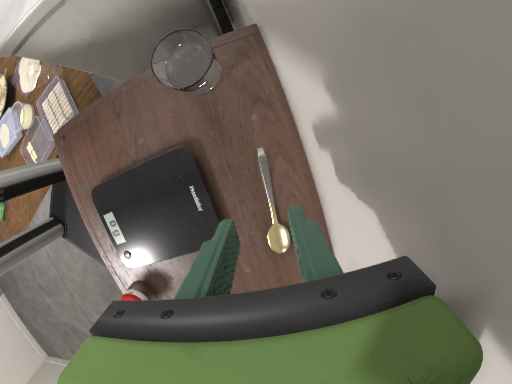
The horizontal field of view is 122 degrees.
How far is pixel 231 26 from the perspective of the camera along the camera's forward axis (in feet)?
3.283

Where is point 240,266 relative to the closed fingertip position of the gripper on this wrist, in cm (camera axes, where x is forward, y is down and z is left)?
(22.6, 10.4, 3.3)

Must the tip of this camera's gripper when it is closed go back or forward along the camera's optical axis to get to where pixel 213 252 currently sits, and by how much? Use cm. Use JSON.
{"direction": "back", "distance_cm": 5.4}

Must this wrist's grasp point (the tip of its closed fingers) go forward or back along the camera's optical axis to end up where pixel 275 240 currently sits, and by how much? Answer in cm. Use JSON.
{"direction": "forward", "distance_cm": 20.9}

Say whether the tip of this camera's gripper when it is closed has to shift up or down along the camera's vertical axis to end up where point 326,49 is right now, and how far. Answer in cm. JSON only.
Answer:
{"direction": "up", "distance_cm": 10.8}

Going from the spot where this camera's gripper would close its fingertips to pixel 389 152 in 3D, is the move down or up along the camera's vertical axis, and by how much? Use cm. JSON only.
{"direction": "up", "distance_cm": 4.4}

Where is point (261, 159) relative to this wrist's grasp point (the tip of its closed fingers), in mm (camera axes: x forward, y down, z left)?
(177, -76, -3)

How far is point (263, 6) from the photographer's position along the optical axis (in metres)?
0.218

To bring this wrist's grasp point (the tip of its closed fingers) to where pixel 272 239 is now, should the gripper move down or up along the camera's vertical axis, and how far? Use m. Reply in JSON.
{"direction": "down", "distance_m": 0.051}

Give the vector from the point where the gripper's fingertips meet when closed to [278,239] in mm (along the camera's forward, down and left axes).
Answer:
(209, 52, -32)

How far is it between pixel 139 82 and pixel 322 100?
316 mm

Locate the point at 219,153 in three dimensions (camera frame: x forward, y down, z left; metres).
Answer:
(0.363, -0.059, 0.056)

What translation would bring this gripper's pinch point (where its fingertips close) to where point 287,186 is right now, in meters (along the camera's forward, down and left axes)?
(0.188, -0.036, -0.043)

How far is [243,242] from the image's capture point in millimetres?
398

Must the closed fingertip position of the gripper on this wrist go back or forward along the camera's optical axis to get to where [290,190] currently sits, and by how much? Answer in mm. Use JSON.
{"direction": "forward", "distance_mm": 189}

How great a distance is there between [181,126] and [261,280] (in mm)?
297

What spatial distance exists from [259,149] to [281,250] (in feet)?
0.555

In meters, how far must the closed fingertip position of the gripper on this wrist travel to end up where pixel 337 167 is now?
0.083

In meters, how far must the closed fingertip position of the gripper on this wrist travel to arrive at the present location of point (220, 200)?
0.208

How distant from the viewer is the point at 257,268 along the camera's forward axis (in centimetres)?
40.9
